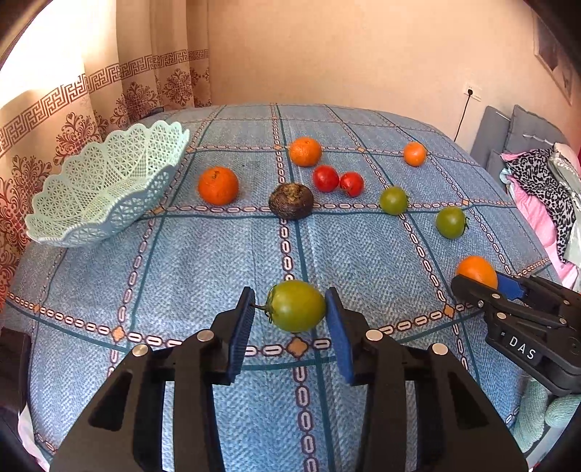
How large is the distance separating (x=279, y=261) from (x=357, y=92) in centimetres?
116.0

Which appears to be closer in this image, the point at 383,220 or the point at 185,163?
the point at 383,220

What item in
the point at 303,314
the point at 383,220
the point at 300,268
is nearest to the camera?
the point at 303,314

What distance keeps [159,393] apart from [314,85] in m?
1.216

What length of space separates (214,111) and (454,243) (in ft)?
1.653

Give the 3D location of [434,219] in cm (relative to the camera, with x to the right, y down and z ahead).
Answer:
(16.9, -2.1, 21.7)

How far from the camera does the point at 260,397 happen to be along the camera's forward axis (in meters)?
0.106

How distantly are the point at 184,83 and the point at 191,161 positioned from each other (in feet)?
1.964

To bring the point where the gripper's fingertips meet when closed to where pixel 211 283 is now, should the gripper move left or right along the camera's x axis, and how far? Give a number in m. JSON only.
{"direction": "left", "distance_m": 0.056}

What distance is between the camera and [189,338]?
7.2cm

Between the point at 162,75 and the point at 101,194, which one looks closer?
the point at 101,194

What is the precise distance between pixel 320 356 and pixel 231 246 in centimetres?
10.9

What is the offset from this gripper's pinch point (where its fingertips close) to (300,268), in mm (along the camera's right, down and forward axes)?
(9, -12, 38)

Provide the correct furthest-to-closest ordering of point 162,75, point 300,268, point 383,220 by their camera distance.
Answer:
1. point 162,75
2. point 383,220
3. point 300,268

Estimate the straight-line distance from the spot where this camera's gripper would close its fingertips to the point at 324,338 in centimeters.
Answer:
3.8

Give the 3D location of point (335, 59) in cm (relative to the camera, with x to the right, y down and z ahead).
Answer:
(23.2, -87.9, 82.4)

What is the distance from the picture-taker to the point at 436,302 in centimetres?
14.9

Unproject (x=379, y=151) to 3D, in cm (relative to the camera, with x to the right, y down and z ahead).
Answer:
(14.4, -13.6, 31.5)

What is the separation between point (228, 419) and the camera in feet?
0.309

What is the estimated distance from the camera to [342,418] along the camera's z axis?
9.7 cm

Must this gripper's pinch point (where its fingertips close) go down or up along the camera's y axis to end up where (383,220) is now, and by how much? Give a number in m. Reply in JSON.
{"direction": "up", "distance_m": 0.053}

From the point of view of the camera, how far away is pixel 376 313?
0.147m

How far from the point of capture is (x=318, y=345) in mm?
130

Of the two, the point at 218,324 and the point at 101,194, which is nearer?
the point at 218,324

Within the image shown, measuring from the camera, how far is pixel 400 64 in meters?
0.802

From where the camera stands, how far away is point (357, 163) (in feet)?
0.926

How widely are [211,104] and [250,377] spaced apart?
4.022 ft
